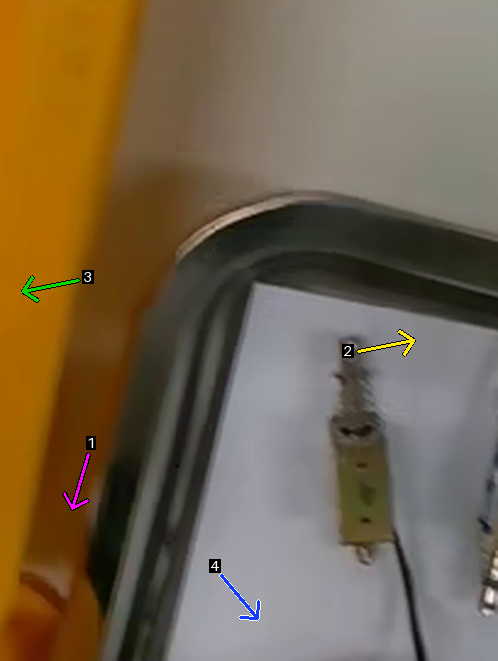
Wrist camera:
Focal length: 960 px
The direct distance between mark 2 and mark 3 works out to eleven centimetres.
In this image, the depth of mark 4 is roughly twenty-seven centimetres.
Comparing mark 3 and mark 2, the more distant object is mark 2.
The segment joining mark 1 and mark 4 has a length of six centimetres.
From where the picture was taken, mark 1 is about twenty-six centimetres away.
